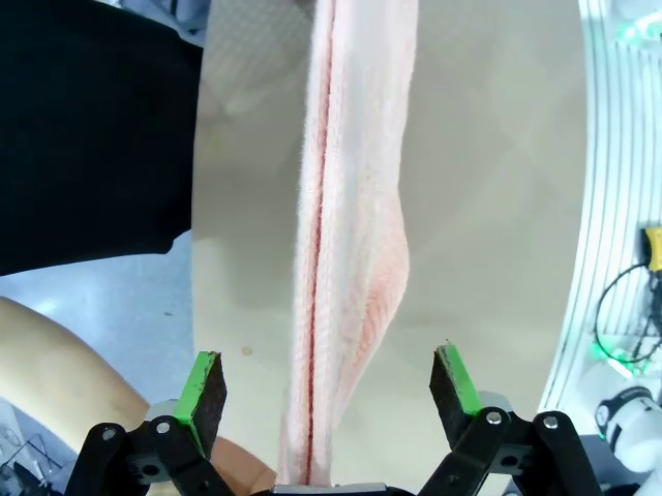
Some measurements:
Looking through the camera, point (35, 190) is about 0.33 meters away.
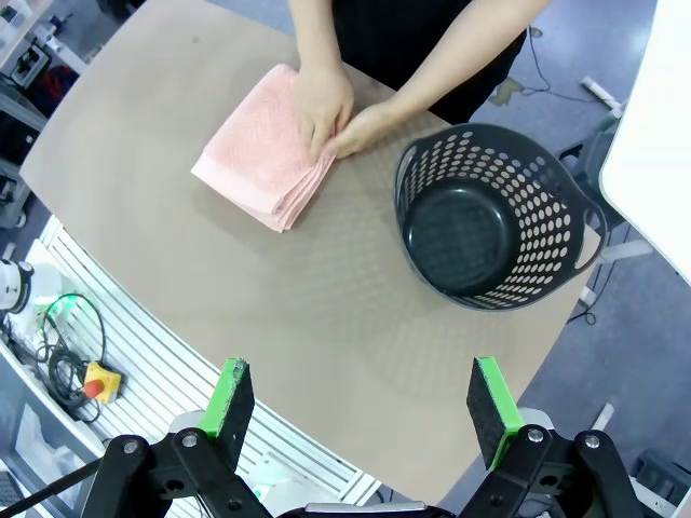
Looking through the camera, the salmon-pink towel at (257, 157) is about 0.62 meters away.
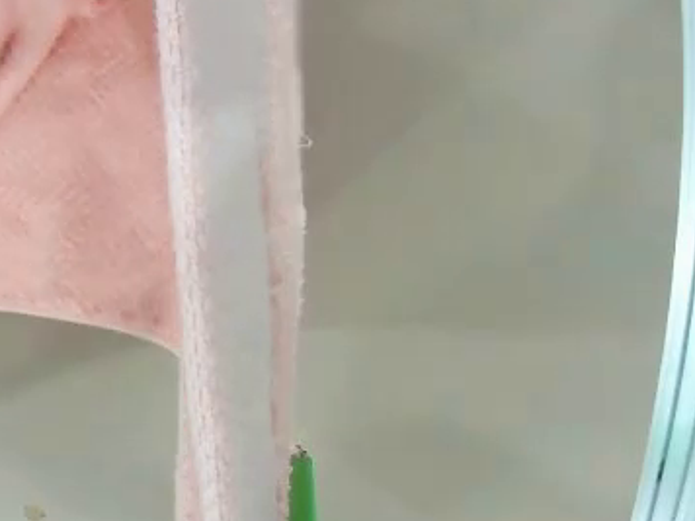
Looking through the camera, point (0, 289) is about 0.50 meters away.
